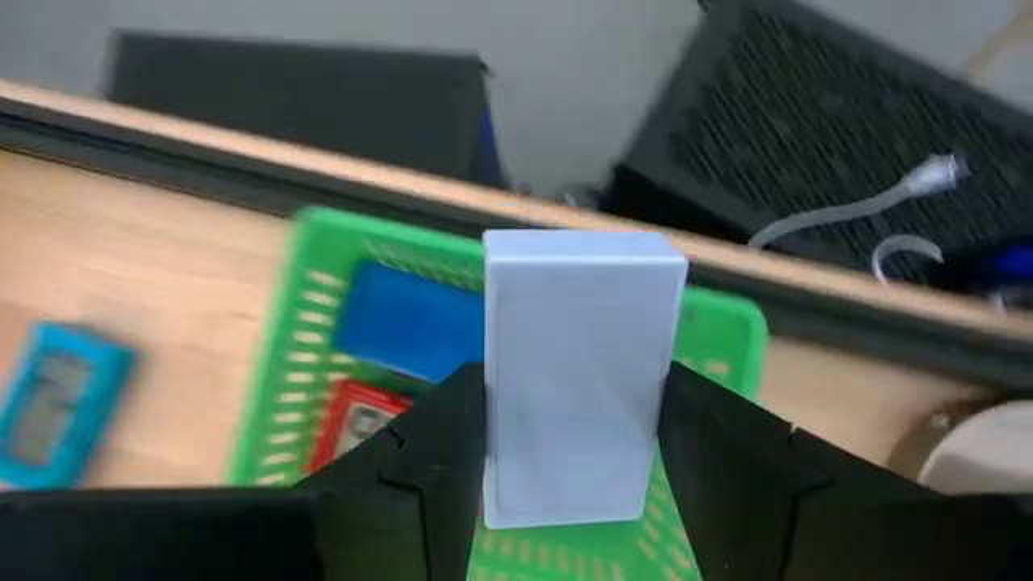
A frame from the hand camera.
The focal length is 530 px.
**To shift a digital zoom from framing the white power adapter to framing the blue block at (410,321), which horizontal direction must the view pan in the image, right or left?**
left

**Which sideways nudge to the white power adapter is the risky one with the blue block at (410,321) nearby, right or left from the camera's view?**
left

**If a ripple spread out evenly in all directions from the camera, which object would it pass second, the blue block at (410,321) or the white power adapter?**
the blue block

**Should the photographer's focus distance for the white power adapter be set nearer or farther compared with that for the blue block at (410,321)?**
nearer

